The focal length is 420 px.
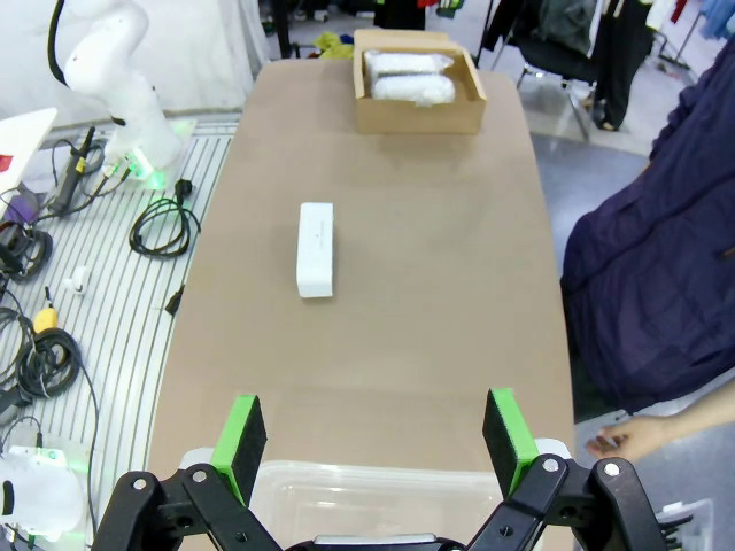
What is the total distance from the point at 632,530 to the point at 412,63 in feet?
2.830

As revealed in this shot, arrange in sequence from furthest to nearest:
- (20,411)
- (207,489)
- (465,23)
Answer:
(465,23), (20,411), (207,489)

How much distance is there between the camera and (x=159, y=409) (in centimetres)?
53.2

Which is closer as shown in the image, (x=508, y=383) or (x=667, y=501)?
(x=508, y=383)

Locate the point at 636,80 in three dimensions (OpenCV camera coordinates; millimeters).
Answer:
(2061, -1574, 2470)

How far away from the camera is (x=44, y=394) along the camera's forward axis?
628 millimetres

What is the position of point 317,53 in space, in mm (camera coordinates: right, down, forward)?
(-275, -1260, 2022)

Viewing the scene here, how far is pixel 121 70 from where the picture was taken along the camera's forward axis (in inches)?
24.88

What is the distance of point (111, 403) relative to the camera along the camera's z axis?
0.659 m

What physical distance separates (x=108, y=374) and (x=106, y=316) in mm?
127

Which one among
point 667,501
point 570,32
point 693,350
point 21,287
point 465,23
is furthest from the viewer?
point 465,23

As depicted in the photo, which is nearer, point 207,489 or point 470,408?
point 207,489

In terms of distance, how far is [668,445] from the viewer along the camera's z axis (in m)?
1.318

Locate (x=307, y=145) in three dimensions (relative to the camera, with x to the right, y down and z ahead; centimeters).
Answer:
(-11.5, -26.6, 75.9)

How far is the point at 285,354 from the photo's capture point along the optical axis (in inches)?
22.62

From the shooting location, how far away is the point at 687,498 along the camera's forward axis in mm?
1203

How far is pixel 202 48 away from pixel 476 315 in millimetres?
1831

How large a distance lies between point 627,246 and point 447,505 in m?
0.470

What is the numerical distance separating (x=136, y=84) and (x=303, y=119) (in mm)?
369

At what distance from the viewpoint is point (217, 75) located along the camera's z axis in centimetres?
181.4

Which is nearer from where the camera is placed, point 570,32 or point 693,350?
point 693,350

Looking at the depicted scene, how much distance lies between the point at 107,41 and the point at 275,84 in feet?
1.284

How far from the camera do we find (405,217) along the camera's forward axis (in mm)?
682
